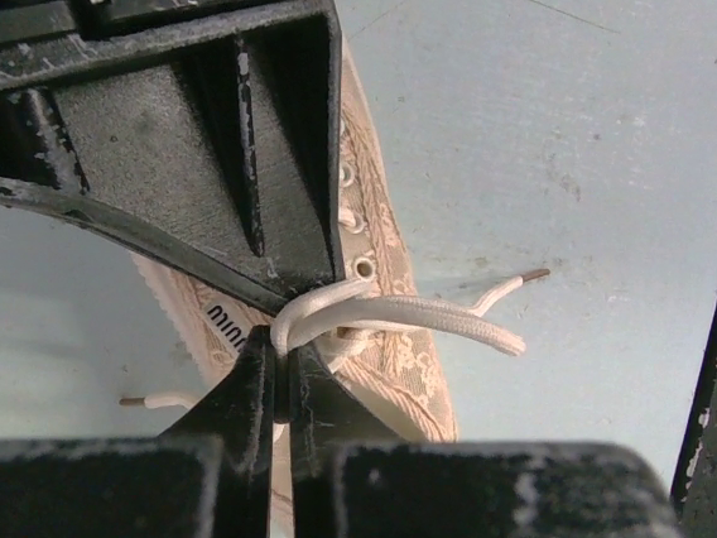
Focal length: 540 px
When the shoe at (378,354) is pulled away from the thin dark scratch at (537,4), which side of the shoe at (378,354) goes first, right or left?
left
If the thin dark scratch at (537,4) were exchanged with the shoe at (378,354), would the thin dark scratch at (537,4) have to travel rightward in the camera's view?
no
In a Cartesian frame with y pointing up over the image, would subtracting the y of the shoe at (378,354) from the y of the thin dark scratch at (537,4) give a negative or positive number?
positive
